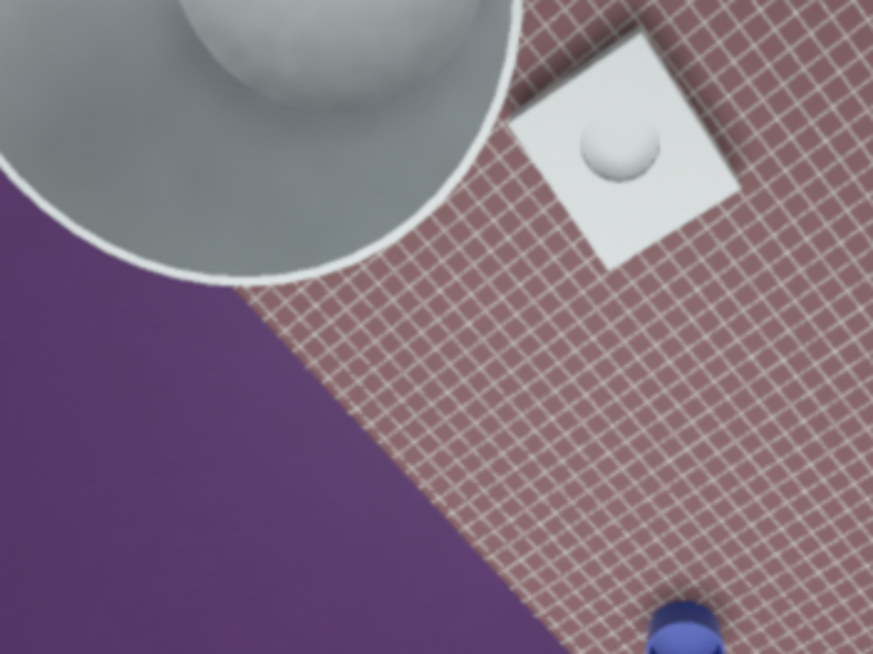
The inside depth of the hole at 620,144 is 0.007 m.
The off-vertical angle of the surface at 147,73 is 9 deg.
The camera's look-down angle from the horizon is 67 deg.
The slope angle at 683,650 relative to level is 2 deg.
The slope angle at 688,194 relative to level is 0 deg.
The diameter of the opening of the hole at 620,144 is 0.029 m.
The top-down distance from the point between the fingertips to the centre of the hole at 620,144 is 0.004 m.
